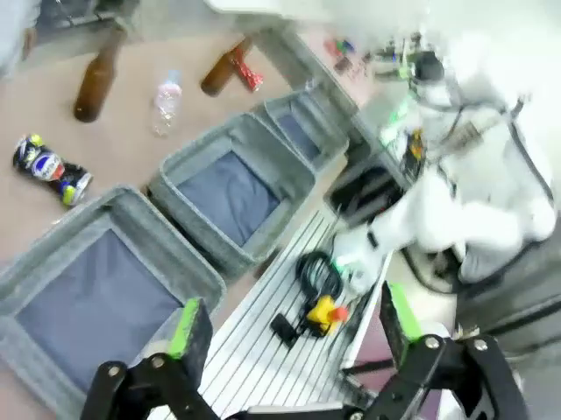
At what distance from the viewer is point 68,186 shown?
372mm

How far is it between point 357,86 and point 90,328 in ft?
6.713

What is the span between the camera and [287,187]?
0.715 metres

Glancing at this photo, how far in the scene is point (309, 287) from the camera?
0.862 m

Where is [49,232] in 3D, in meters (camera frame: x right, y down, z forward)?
(-0.274, 0.020, 0.305)

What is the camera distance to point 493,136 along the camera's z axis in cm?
282.2

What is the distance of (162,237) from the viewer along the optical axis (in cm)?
43.3

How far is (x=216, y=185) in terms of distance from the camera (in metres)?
0.621

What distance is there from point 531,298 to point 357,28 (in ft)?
10.921

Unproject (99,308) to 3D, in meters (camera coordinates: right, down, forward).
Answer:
(-0.250, 0.129, 0.375)

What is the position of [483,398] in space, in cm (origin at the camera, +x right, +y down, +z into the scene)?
(6.0, 5.4, 6.8)

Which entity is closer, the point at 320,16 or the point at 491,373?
the point at 491,373

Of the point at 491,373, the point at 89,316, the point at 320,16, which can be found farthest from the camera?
the point at 320,16

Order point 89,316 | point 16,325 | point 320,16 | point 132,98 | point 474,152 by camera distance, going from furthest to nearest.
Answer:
point 474,152 → point 320,16 → point 132,98 → point 89,316 → point 16,325

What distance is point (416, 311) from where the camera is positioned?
98.9 cm

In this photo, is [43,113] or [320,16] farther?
[320,16]

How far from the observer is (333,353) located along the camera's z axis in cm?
82.9

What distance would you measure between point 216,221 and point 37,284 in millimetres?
337

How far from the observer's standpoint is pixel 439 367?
8.5 cm

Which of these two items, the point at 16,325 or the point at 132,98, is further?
the point at 132,98

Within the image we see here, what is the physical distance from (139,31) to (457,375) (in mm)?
2481

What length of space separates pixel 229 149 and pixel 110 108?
273 millimetres

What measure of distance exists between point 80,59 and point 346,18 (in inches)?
120.43
